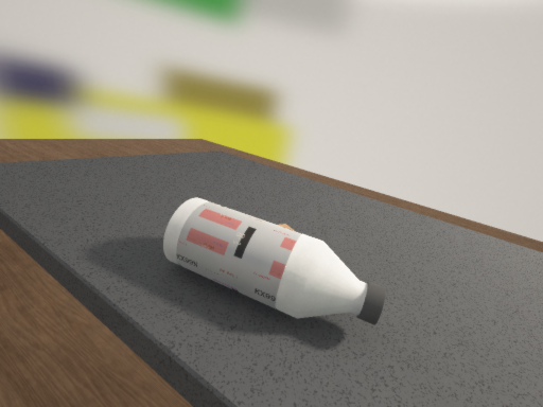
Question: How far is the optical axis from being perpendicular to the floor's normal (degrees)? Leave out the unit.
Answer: 20

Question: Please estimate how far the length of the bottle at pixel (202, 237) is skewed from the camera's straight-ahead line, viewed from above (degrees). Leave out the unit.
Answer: 71

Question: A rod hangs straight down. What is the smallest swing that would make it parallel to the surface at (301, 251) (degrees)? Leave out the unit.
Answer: 63

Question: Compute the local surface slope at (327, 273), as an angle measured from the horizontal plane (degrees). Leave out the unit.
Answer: 48

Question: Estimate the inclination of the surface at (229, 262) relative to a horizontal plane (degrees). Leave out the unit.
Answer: 77

